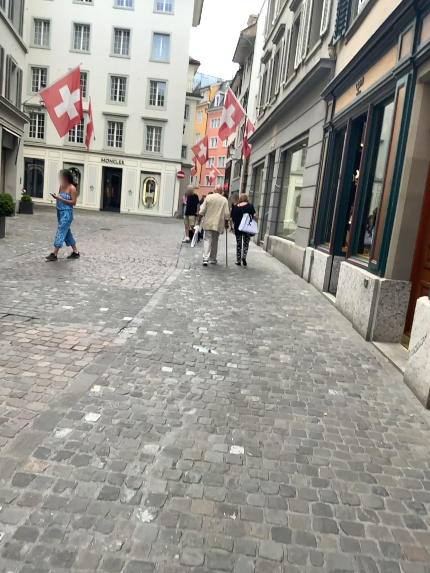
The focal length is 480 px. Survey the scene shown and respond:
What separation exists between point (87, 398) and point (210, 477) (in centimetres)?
110

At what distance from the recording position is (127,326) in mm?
4793

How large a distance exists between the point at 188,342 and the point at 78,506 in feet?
8.28

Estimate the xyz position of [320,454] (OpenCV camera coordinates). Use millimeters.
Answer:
(605, 994, 2734)

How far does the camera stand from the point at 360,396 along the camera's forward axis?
12.0ft

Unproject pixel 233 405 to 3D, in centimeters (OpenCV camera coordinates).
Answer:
(13, 86, 330)

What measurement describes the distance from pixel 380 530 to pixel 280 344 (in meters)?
2.70

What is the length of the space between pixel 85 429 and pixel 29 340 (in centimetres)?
163

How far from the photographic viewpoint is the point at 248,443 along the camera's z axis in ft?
9.16

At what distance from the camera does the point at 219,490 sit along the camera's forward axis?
7.58ft

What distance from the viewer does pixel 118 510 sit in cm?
210

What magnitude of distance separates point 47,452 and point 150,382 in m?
1.14

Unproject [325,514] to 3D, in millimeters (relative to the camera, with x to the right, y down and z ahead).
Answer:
(506, 1074, 2193)

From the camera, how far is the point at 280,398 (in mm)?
3473

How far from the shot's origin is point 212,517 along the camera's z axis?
6.93 feet

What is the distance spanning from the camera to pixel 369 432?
10.1ft

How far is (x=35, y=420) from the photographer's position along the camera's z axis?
9.08ft
